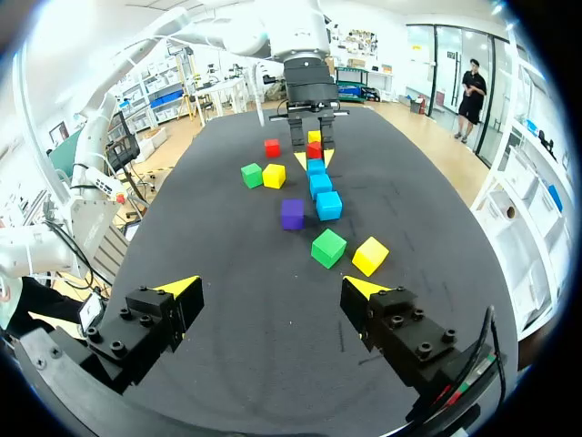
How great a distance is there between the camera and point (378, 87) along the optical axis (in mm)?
3548

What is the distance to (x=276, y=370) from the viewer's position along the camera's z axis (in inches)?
5.69

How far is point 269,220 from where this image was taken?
0.288 m

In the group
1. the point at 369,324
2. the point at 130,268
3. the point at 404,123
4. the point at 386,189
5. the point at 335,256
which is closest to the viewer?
the point at 369,324

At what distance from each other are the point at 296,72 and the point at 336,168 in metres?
0.206

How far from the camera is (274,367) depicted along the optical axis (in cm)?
14.8

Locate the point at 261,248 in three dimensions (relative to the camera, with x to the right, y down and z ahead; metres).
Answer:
(-0.023, 0.048, 0.255)

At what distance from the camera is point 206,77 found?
1.841 metres

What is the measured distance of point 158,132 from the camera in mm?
2565

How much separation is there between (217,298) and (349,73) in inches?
185.06

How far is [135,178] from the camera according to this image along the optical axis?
1945 mm

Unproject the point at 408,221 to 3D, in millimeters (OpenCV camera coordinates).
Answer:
(208, 15, 257)

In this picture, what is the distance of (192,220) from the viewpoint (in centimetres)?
30.3

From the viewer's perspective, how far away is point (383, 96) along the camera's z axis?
3542 mm

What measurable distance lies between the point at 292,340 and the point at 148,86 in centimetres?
498.3

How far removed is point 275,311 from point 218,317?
66 mm

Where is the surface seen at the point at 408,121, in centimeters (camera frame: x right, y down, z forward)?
(235.2, -163.7, 260.2)

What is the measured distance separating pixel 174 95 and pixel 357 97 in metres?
4.005

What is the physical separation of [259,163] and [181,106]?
14.326 ft

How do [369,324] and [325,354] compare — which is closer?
[369,324]

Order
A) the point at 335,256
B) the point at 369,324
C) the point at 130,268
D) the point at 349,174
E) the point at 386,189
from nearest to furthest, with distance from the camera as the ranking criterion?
the point at 369,324, the point at 335,256, the point at 130,268, the point at 386,189, the point at 349,174

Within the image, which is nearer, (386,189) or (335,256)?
(335,256)

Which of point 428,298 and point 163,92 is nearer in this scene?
point 428,298
